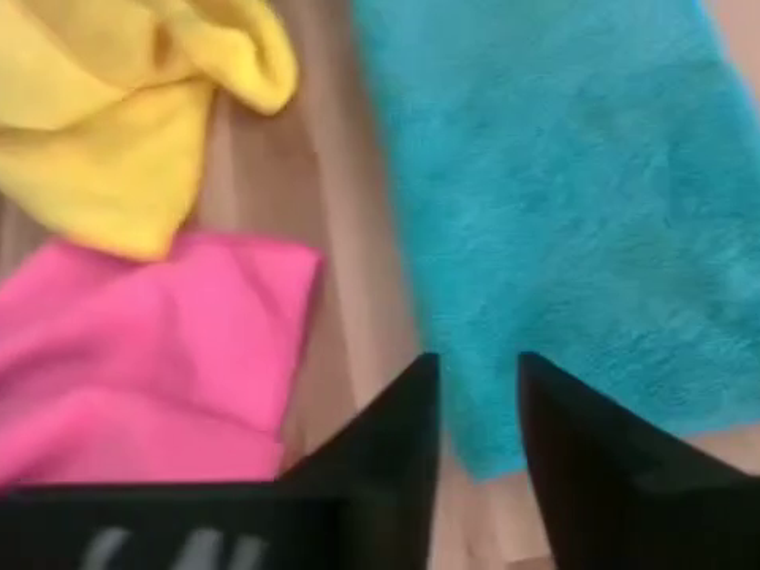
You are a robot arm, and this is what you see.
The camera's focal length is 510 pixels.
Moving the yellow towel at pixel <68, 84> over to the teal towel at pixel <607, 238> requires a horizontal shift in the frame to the right.
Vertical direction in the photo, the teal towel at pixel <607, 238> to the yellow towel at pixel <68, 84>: up.
